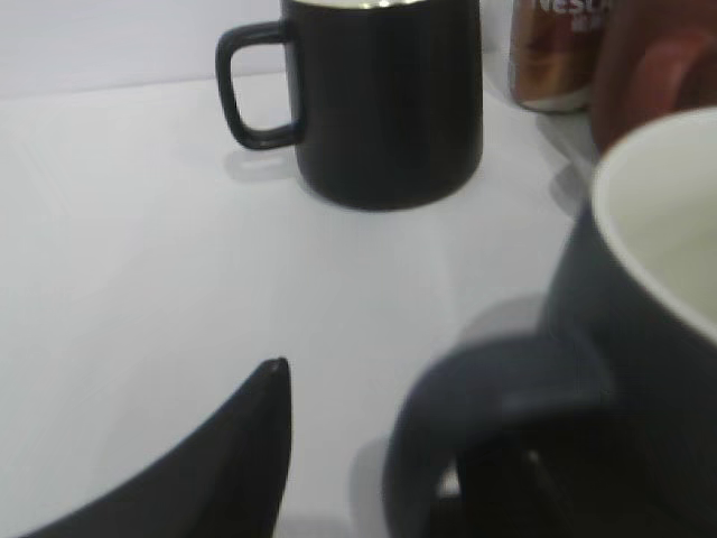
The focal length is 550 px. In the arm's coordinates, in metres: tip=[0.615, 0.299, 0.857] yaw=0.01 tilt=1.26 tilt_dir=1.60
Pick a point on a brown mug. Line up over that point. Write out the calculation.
Brown mug: pixel (655, 72)
Where the gripper would land: (378, 492)
Error right in the image ≈ 0.098 m
Error up in the image ≈ 0.111 m
Image right, in the arm's axes = (cos(yaw), sin(yaw)) = (cos(0.01), sin(0.01)) = (1.000, 0.010)
Image up, in the arm's axes = (-sin(yaw), cos(yaw)) = (-0.010, 1.000)
Move = error right × image right + error up × image up = 0.098 × (1.000, 0.010) + 0.111 × (-0.010, 1.000) = (0.097, 0.112) m
Target = tip + move = (0.615, 0.299) + (0.097, 0.112) = (0.712, 0.411) m
Distance to move = √(0.097² + 0.112²) = 0.148 m
Lined up before moving (within 0.02 m)? 0.148 ≥ 0.02, so no
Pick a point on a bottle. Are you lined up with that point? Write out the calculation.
Bottle: pixel (556, 38)
Where the gripper would land: (378, 492)
Error right in the image ≈ 0.096 m
Error up in the image ≈ 0.212 m
Image right, in the arm's axes = (cos(yaw), sin(yaw)) = (cos(0.01), sin(0.01)) = (1.000, 0.010)
Image up, in the arm's axes = (-sin(yaw), cos(yaw)) = (-0.010, 1.000)
Move = error right × image right + error up × image up = 0.096 × (1.000, 0.010) + 0.212 × (-0.010, 1.000) = (0.094, 0.213) m
Target = tip + move = (0.615, 0.299) + (0.094, 0.213) = (0.709, 0.512) m
Distance to move = √(0.094² + 0.213²) = 0.233 m
Lined up (within 0.02 m)? 0.233 ≥ 0.02, so no
